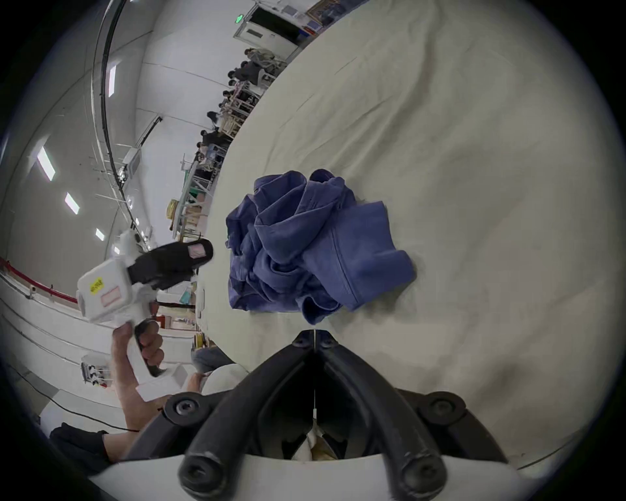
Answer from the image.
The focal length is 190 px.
Depth check: which is nearer the camera, pixel (414, 142) or pixel (294, 167)?
pixel (414, 142)

Depth check: which is nearer the camera, pixel (379, 207) or pixel (406, 328)?
pixel (406, 328)

Depth check: which is nearer the camera, pixel (280, 124) or pixel (311, 196)?
pixel (311, 196)

Next, the distance between pixel (406, 328) and pixel (414, 142).
Roughly 166 mm.

Checking: how far is pixel (311, 196) from pixel (294, 167)?
Close to 175 mm.

